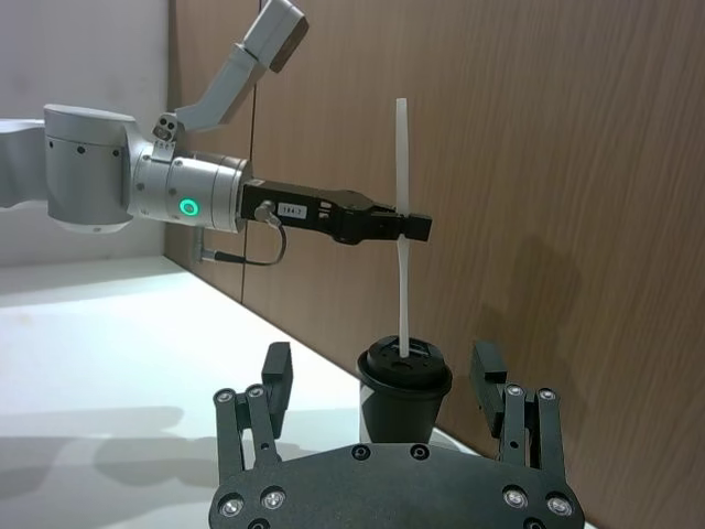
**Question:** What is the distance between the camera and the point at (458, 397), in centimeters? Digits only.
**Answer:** 46.1

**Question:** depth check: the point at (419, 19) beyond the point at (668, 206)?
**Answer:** yep

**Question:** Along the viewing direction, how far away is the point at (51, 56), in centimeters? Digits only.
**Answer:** 78.8

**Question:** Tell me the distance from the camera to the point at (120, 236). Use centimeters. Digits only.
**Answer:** 95.3

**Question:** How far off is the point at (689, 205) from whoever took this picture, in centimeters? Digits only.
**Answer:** 30.4

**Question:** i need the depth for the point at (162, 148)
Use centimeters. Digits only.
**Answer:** 30.8

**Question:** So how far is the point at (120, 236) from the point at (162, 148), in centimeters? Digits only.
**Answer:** 75.0

